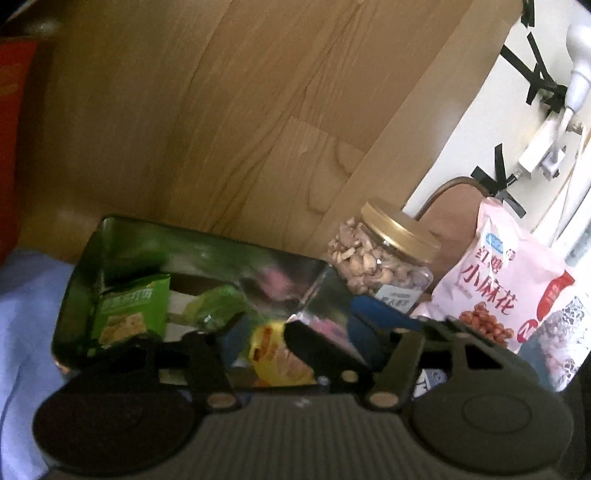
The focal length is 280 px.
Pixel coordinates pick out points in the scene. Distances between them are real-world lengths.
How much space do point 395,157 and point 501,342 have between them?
0.313 m

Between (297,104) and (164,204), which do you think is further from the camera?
(164,204)

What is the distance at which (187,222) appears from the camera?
26.0 centimetres

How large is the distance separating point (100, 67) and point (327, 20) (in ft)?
0.610

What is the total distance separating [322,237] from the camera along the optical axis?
12.54 inches

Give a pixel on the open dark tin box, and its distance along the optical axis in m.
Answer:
(85, 266), 0.128 m

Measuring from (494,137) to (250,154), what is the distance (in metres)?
0.315

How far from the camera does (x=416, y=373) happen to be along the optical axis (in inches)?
2.80

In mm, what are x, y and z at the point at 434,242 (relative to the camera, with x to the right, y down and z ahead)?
(132, -12, 254)

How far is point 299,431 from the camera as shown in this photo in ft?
0.162

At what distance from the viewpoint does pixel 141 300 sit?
0.565 ft

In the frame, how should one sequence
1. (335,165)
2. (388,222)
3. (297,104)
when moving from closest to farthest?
(297,104), (388,222), (335,165)

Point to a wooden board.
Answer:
[259,122]

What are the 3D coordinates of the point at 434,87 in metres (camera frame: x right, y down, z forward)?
(0.133, -0.167, 0.217)

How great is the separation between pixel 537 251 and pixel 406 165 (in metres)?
0.237

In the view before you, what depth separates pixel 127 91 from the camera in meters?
0.160

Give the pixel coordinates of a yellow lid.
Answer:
[272,351]

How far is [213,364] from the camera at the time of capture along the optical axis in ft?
0.246

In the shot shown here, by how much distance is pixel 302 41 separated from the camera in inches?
6.70

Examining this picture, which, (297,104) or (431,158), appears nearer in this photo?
(297,104)

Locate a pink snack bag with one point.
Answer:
[506,284]
